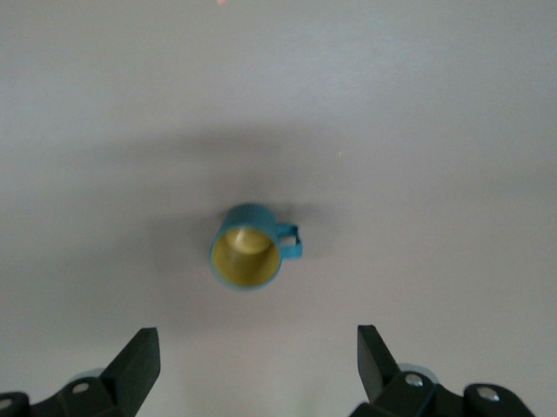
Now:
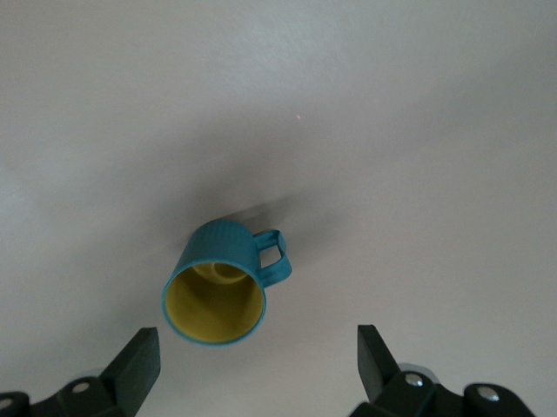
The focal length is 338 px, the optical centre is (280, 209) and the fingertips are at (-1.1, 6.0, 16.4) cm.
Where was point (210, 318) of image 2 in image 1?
[232, 268]
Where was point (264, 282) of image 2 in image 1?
[282, 255]
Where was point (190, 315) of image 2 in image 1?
[224, 260]
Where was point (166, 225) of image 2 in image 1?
[214, 195]
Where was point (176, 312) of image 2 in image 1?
[217, 255]
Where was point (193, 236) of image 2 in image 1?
[234, 210]
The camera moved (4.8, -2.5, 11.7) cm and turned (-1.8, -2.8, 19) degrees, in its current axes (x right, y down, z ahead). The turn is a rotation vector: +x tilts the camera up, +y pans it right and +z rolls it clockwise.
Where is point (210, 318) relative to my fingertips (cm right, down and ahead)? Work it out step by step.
In image 1: (232, 268)
Lens distortion: small
Without the rotation = (232, 268) rotated by (1.8, 2.8, -19) degrees = (268, 267)
Parallax in x = 268 - 210 = 58 px
Pixels from centre = 268 - 280 = -12 px
Depth = (focal length * move right - pixels from centre * move ahead) / parallax = (338 * 4.8 - (-12) * 11.7) / 58 = (1622.4 - (-140.4)) / 58 = 1762.8 / 58 = 30.4 cm
Right of the camera = (x - centre x) * depth / focal length = (210 - 280) * 30.4 / 338 = -6.3 cm
Down from the camera = (y - centre y) * depth / focal length = (318 - 209) * 30.4 / 338 = 9.8 cm
From the fingertips = (right, down, depth) - fingertips = (-6.3, 9.8, 30.4) - (-1.1, 6.0, 16.4) = (-5.2, 3.8, 14.0) cm
Between the fingers? no
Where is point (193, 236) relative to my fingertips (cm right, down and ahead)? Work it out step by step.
In image 1: (234, 210)
Lens distortion: small
Without the rotation = (234, 210) rotated by (1.8, 2.8, -19) degrees = (252, 212)
Parallax in x = 252 - 193 = 59 px
Pixels from centre = 252 - 280 = -28 px
Depth = (focal length * move right - pixels from centre * move ahead) / parallax = (338 * 4.8 - (-28) * 11.7) / 59 = (1622.4 - (-327.6)) / 59 = 1950 / 59 = 33.1 cm
Right of the camera = (x - centre x) * depth / focal length = (193 - 280) * 33.1 / 338 = -8.5 cm
Down from the camera = (y - centre y) * depth / focal length = (236 - 209) * 33.1 / 338 = 2.6 cm
From the fingertips = (right, down, depth) - fingertips = (-8.5, 2.6, 33.1) - (-1.1, 6.0, 16.4) = (-7.4, -3.4, 16.7) cm
Between the fingers? no
